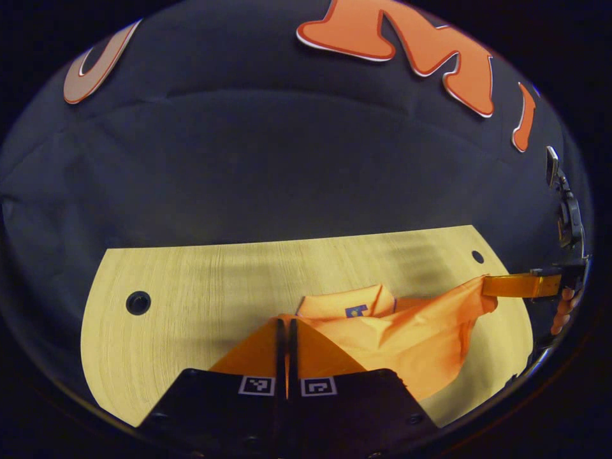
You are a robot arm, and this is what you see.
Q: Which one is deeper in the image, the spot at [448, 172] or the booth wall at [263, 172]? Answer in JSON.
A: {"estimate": "spot at [448, 172]"}
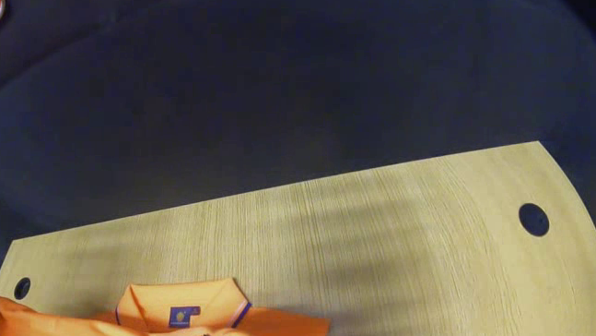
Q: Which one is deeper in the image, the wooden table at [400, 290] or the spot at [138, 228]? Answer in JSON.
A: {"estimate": "spot at [138, 228]"}
